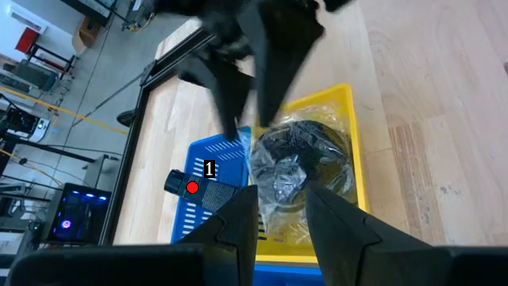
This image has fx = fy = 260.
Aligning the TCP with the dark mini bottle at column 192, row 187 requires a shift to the left.
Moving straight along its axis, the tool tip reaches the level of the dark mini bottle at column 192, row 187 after 7 inches.
